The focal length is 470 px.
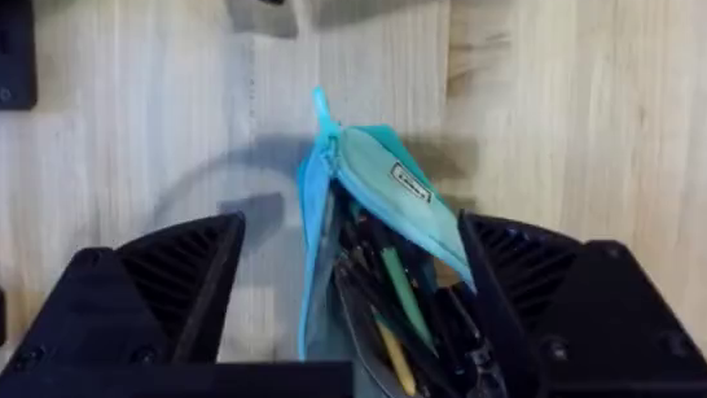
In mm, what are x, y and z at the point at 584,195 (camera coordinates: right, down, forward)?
(172, -3, 356)

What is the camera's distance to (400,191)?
0.283m

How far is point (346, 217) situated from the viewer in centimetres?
30.4

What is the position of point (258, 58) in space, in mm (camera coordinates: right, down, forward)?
(-67, -99, 331)

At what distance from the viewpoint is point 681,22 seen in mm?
342

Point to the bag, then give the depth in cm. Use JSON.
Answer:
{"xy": [372, 240], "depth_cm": 30.6}

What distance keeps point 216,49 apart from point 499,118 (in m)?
0.207

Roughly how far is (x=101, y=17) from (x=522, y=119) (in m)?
0.306

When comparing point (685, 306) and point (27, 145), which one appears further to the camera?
point (685, 306)

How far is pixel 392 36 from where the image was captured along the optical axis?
0.333 metres

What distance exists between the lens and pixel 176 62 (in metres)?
0.328

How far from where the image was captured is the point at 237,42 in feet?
1.078

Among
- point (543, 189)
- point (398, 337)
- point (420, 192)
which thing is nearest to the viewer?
point (420, 192)

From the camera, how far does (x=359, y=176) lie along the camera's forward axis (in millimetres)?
263

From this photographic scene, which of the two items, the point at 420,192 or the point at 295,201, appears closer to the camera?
the point at 420,192

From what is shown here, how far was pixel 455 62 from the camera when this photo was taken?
33.8 centimetres

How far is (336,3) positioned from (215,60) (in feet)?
0.307

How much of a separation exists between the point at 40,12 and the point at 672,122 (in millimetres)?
458
